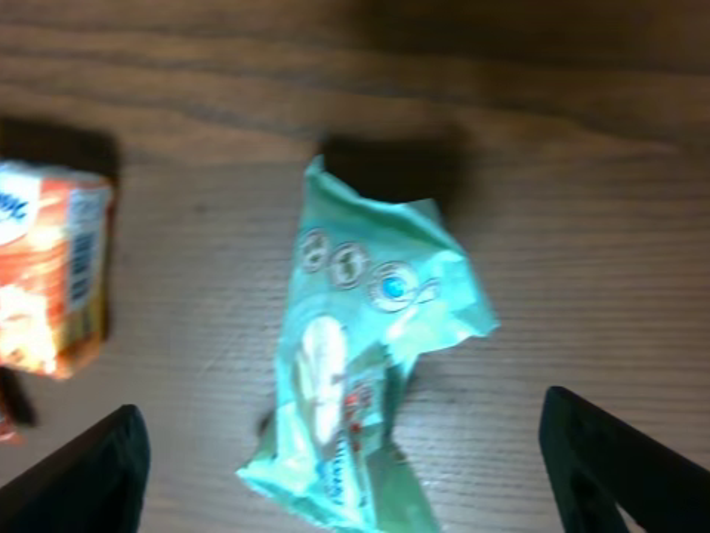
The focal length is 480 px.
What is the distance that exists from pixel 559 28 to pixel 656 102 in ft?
0.13

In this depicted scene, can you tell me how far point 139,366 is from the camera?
0.20 metres

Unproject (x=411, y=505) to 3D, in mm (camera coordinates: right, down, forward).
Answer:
(17, 74, 149)

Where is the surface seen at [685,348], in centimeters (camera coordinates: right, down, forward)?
(11.6, 2.9, 17.4)

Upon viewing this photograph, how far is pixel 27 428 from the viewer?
209 millimetres

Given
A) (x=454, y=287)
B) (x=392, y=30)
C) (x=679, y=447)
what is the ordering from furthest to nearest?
(x=679, y=447), (x=392, y=30), (x=454, y=287)

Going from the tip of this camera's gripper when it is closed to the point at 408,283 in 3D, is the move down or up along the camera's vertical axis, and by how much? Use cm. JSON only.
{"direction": "up", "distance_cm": 3.0}

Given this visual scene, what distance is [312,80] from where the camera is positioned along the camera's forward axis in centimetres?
16.2

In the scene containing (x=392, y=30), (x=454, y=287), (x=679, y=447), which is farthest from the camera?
(x=679, y=447)

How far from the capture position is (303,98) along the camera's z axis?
0.16 metres

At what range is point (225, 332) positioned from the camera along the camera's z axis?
188mm

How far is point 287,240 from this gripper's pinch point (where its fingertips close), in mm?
95

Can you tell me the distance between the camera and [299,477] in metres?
0.15

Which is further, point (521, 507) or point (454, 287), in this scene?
point (521, 507)

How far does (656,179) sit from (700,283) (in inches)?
1.56

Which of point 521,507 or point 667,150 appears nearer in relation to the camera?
point 667,150

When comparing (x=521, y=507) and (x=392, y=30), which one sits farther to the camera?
(x=521, y=507)

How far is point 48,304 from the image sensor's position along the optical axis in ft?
0.52

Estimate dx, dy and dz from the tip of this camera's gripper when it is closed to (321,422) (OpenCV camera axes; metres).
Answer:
(-0.005, 0.012, 0.048)

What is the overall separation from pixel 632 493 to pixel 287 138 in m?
0.14

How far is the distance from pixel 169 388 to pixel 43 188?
9.3 centimetres

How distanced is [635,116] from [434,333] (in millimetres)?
97

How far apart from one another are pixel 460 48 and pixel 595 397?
13.3cm

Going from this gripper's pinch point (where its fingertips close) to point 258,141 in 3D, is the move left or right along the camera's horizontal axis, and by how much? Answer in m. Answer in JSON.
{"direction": "left", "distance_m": 0.030}

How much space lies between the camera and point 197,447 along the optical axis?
0.667 ft

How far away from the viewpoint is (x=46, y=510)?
63 millimetres

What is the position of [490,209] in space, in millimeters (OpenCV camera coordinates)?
(46, -20, 168)
